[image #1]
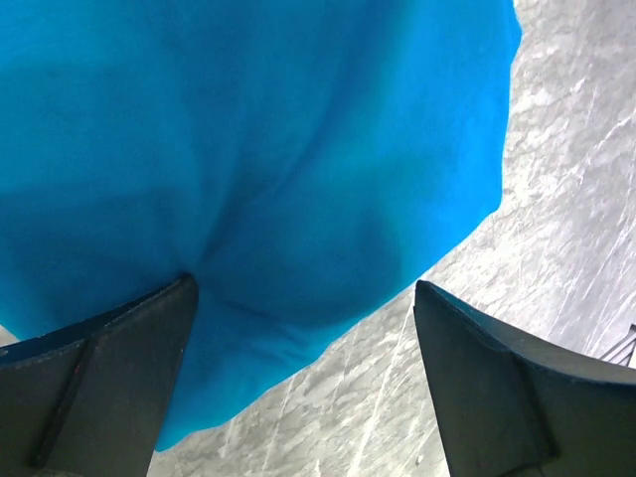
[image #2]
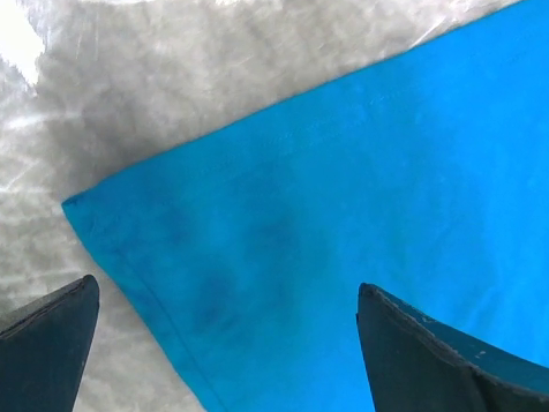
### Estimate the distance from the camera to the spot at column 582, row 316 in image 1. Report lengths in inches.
The spot at column 582, row 316 in image 1 sits about 16.6 in away.

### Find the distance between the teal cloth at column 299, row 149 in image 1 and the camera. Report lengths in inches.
Estimated at 6.2 in.

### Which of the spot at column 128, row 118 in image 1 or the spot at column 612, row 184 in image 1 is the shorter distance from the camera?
Looks like the spot at column 128, row 118 in image 1.

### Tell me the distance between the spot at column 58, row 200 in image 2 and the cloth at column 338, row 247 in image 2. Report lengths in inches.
Just about 4.9 in.

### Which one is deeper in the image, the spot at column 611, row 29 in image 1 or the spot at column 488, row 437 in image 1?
The spot at column 611, row 29 in image 1 is farther.

